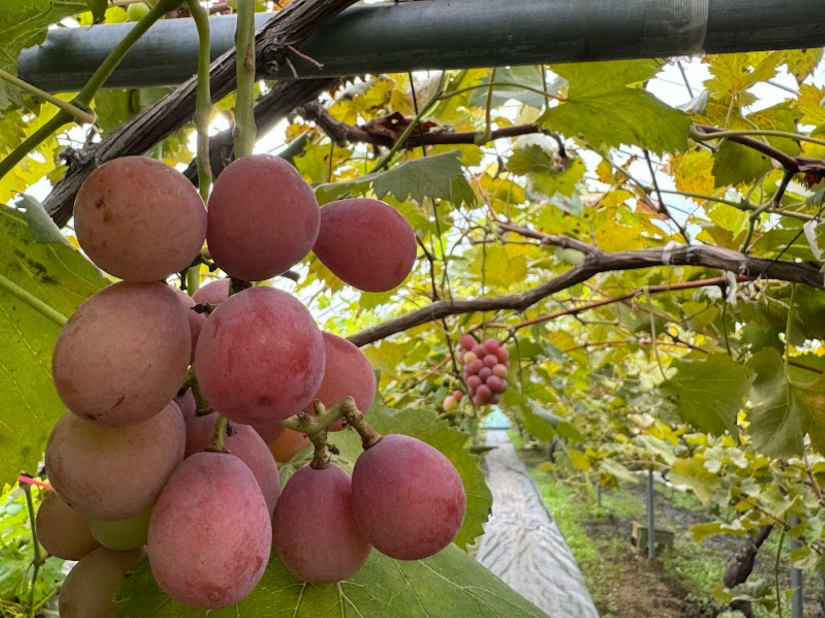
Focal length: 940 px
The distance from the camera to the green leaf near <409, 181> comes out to 628 mm.
